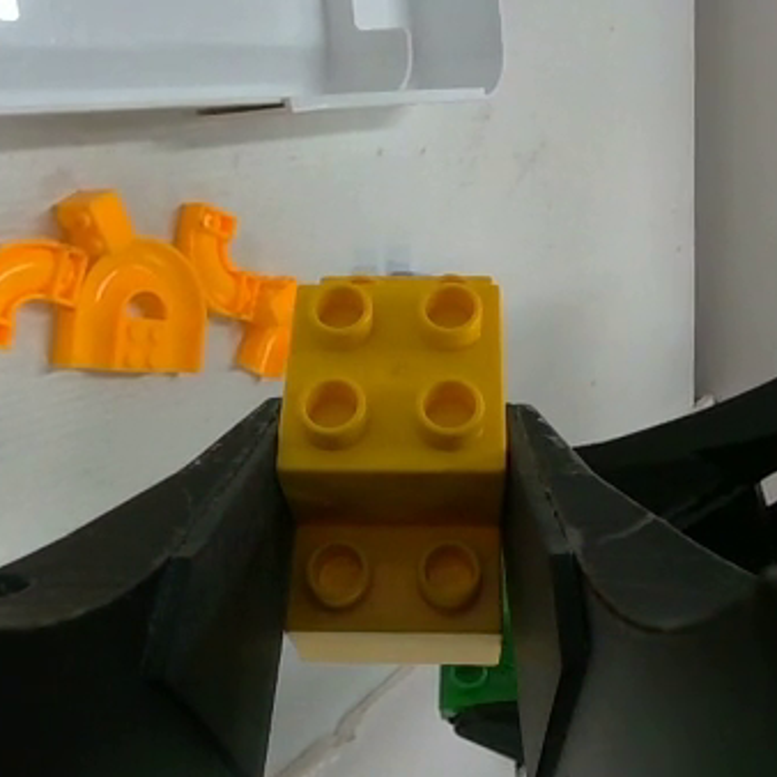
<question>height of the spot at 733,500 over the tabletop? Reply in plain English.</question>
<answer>It's 6.2 in up.</answer>
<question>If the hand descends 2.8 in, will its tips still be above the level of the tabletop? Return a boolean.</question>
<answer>True</answer>
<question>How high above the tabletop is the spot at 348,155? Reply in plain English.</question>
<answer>Its height is 0.0 in.</answer>
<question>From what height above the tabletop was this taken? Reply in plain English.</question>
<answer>The camera is at 8.8 in.</answer>
